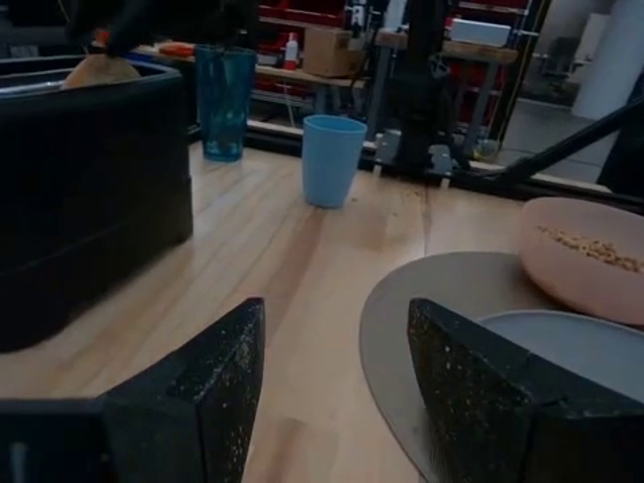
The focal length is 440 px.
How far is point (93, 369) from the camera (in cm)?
27.9
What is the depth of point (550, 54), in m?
4.90
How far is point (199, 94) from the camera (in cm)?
63.8
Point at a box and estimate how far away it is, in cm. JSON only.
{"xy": [332, 61], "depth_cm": 232.4}
